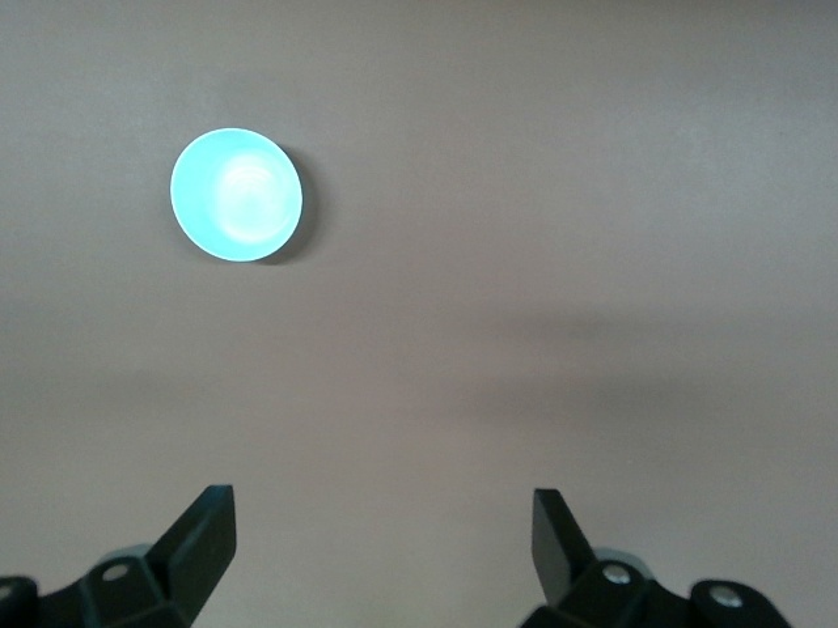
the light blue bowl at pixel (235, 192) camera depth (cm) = 49.9
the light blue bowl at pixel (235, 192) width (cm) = 11.9
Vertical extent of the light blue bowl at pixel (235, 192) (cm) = 3.2
